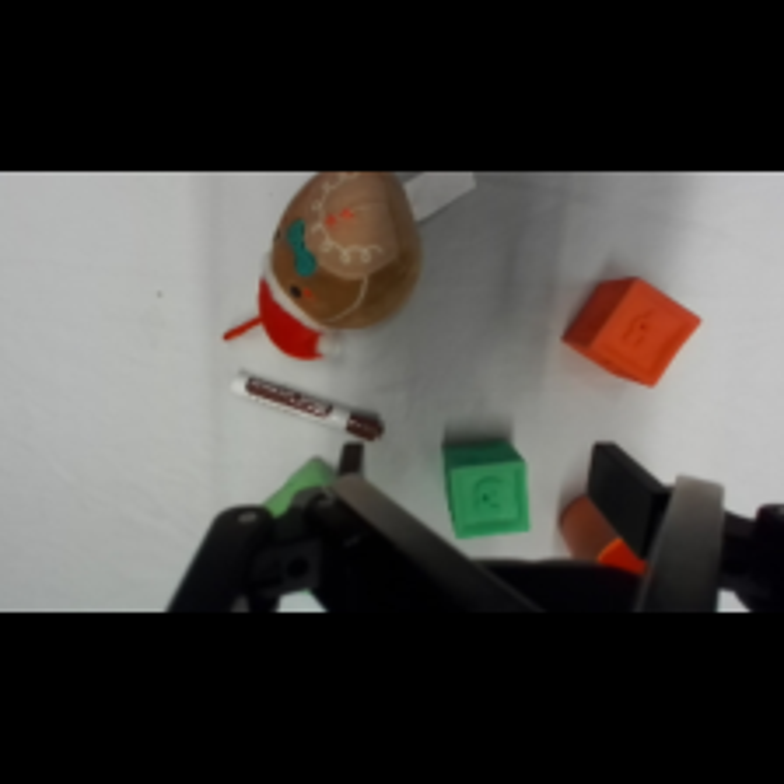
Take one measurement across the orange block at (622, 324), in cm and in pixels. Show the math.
True size: about 7.7 cm
Endpoints: (585, 299), (675, 359)
Size in the image = sqrt((675 - 585)^2 + (359 - 299)^2) = 108 px
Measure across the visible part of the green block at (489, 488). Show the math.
True size: about 5.8 cm
Endpoints: (451, 493), (527, 485)
Size in the image = sqrt((527 - 451)^2 + (493 - 485)^2) = 76 px
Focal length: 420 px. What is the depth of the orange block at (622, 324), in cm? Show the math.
Distance = focal length * true size / size in the image = 420 * 7.7 / 108 = 29.9 cm
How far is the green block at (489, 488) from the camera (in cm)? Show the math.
Distance = focal length * true size / size in the image = 420 * 5.8 / 76 = 32.1 cm
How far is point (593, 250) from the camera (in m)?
0.333
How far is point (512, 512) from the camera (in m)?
0.319
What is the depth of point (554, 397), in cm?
35.6
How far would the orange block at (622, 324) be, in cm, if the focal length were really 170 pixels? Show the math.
Distance = focal length * true size / size in the image = 170 * 7.7 / 108 = 12.1 cm
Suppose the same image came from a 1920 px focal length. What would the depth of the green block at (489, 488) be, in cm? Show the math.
Distance = focal length * true size / size in the image = 1920 * 5.8 / 76 = 146.5 cm
